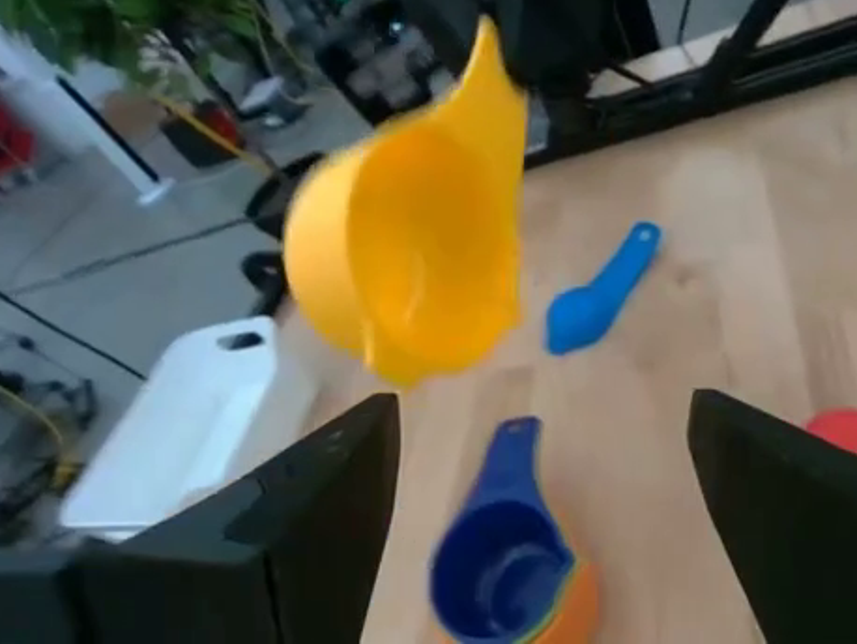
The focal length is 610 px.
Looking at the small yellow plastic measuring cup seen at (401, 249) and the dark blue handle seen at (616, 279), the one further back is the dark blue handle.
